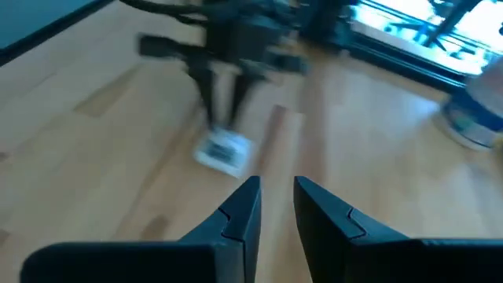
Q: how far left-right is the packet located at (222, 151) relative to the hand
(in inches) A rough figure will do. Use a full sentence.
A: With respect to the gripper tips, the lateral displacement of the packet located at (222, 151) is 2 inches to the left.
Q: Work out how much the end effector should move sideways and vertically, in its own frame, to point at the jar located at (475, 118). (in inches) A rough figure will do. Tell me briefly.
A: Go 13 inches to the right and 2 inches down.
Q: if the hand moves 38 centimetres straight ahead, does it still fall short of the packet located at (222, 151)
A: nope
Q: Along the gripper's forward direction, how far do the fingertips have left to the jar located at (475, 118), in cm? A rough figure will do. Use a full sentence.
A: The gripper's remaining advance to be level with the jar located at (475, 118) is 28 centimetres.
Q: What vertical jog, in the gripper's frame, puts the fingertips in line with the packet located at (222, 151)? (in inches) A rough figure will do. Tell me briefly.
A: Move 2 inches down.
